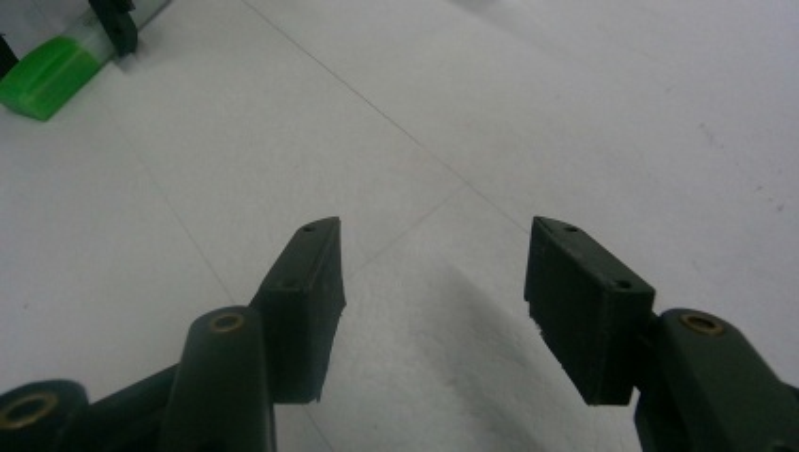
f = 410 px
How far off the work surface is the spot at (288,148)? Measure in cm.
Roughly 0.0 centimetres.
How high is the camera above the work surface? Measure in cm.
Roughly 13.3 centimetres.
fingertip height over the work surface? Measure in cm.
Roughly 3.1 centimetres.
